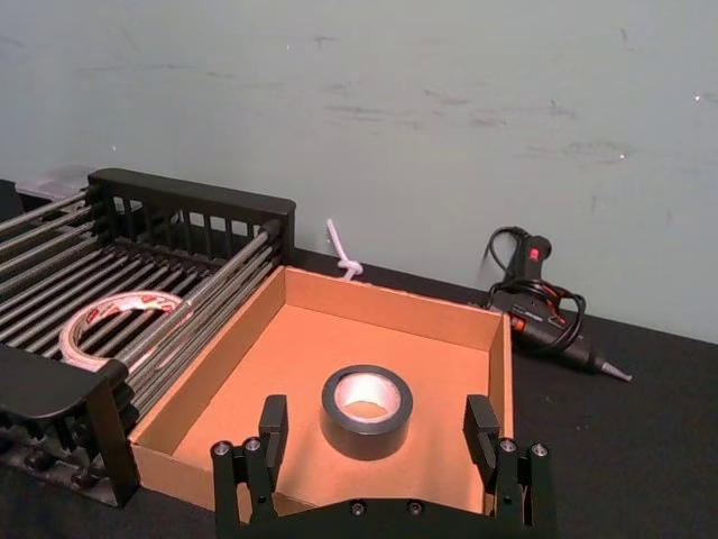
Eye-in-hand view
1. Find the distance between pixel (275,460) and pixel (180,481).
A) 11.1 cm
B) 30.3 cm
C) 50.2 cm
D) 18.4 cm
A)
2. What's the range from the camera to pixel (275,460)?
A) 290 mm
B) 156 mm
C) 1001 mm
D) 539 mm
B)
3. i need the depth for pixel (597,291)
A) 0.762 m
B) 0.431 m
B)
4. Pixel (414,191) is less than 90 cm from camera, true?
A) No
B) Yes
B)
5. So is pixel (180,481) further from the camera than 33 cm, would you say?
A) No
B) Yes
A)
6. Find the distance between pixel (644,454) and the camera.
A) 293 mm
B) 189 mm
A)
